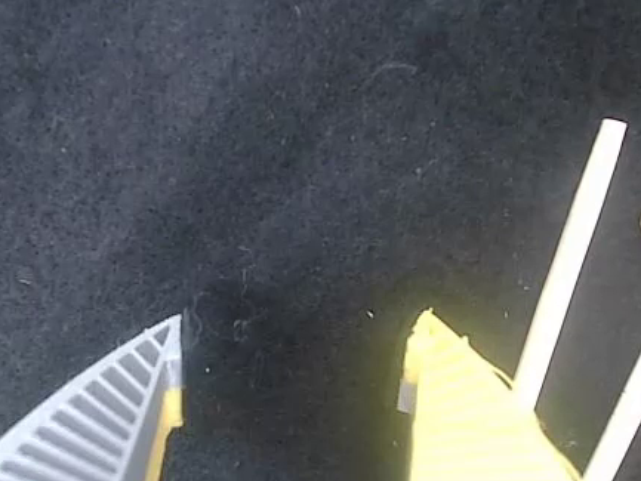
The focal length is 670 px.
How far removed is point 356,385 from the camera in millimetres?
146

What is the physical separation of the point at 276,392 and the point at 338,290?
2.6 cm

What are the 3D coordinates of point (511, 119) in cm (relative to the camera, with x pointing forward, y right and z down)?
(14.3, 3.9, -2.5)

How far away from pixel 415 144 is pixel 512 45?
1.10 inches

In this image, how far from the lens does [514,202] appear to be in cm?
14.6

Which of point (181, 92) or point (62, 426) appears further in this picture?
point (181, 92)

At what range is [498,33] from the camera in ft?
0.462

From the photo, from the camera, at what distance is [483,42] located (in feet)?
0.461

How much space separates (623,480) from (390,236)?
7.9cm

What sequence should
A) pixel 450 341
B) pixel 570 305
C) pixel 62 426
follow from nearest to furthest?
pixel 62 426 → pixel 450 341 → pixel 570 305

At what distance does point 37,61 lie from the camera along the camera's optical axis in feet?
0.417

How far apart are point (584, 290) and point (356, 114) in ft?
0.206

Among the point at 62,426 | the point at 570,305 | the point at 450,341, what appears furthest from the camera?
the point at 570,305

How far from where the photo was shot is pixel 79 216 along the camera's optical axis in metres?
0.132

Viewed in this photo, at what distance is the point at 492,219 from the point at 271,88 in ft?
0.177

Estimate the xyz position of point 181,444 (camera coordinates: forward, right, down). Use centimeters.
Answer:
(14.2, -3.0, 4.4)

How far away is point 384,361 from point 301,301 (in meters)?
0.023

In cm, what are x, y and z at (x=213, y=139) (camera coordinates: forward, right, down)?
(13.4, -2.1, -2.0)

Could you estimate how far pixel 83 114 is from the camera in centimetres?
13.0

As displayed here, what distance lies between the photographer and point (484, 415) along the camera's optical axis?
0.103 metres

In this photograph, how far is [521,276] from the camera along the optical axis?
149mm

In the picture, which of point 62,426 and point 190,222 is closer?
point 62,426

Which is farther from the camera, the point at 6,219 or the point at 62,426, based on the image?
the point at 6,219
